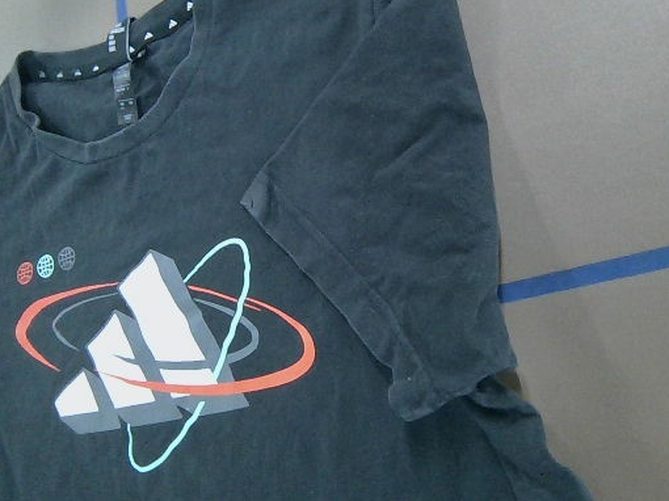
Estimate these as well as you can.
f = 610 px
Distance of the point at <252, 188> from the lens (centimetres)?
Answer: About 38.1 centimeters
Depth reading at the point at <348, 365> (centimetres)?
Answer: About 34.1 centimeters
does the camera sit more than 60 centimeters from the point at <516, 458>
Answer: Nope
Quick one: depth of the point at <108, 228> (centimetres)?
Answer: About 43.8 centimeters
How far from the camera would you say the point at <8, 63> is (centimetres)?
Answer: About 51.5 centimeters
